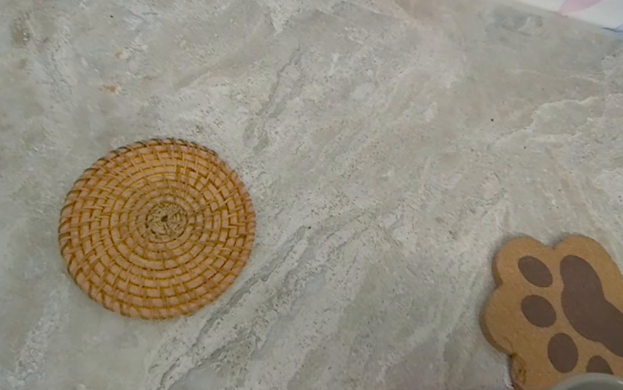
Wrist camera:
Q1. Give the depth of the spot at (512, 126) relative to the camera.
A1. Approximately 41.1 centimetres.

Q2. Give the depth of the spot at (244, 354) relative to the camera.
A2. Approximately 29.6 centimetres.

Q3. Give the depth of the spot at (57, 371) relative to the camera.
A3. Approximately 27.7 centimetres.

